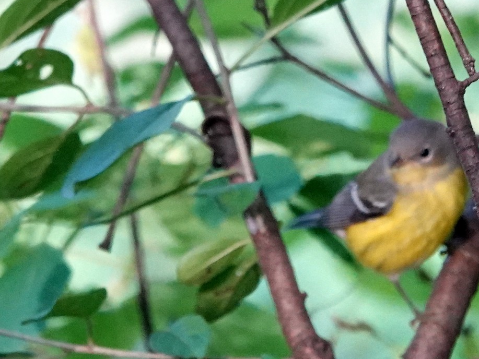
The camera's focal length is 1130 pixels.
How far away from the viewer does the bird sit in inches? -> 28.2 in
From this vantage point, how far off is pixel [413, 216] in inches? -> 27.3 in
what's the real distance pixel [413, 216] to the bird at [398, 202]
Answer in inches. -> 1.0 in
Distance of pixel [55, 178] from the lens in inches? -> 20.3 in
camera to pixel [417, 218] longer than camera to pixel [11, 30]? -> yes
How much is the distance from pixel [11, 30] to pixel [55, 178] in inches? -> 2.9 in
